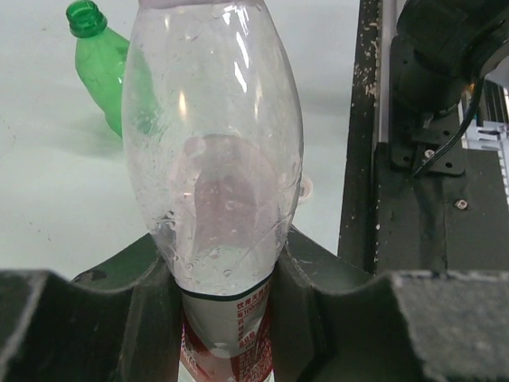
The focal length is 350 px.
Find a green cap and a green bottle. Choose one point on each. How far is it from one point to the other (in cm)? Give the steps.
Green cap: at (87, 20), depth: about 29.2 cm
Green bottle: at (100, 49), depth: about 30.6 cm
Gap across the image: about 2.0 cm
Depth gap = 30.6 - 29.2 = 1.4 cm
Total distance = sqrt(gap across the image^2 + depth gap^2) = sqrt(2.0^2 + 1.4^2) = 2.4 cm
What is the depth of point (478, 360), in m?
0.030
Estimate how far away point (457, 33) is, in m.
0.283
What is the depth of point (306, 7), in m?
0.515
